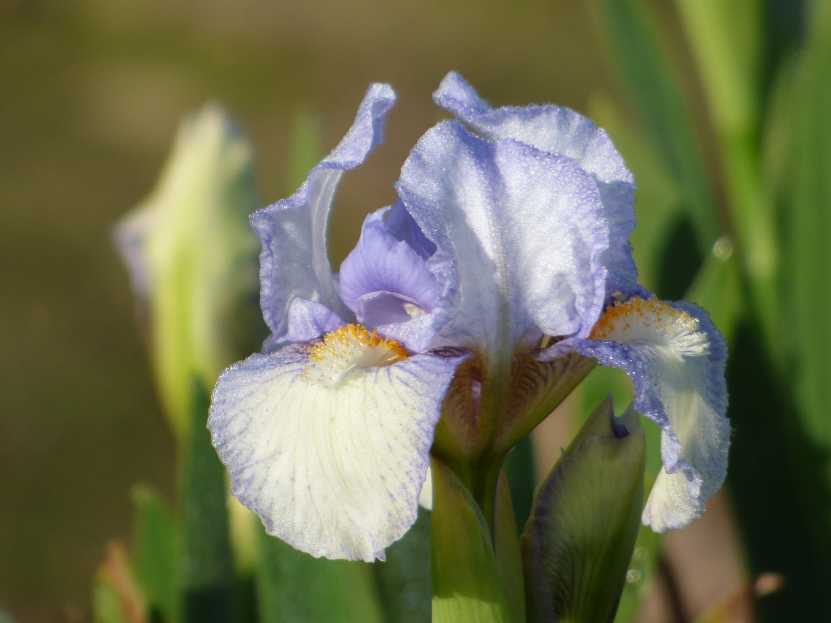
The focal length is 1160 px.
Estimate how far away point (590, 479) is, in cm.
17.8
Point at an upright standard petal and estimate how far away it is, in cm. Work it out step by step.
Position in the image: (311, 221)
Edge pixels: (271, 340), (376, 84)
Size in the image = sqrt((376 - 271)^2 + (340 - 84)^2) = 277 px
True size ≈ 4.2 cm
Distance from the camera = focal length * true size / size in the image = 1160 * 4.2 / 277 = 17.6 cm
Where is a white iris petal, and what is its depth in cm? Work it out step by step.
Position in the image: (330, 446)
Edge pixels: (213, 434), (427, 456)
Size in the image = sqrt((427 - 213)^2 + (456 - 434)^2) = 215 px
True size ≈ 3.0 cm
Distance from the camera = focal length * true size / size in the image = 1160 * 3.0 / 215 = 16.2 cm
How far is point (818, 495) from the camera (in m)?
0.268
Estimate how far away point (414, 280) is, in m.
0.174
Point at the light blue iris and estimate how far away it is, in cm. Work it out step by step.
Position in the image: (462, 293)
Edge pixels: (213, 434), (628, 235)
Size in the image = sqrt((628 - 213)^2 + (434 - 235)^2) = 460 px
True size ≈ 6.6 cm
Distance from the camera = focal length * true size / size in the image = 1160 * 6.6 / 460 = 16.6 cm
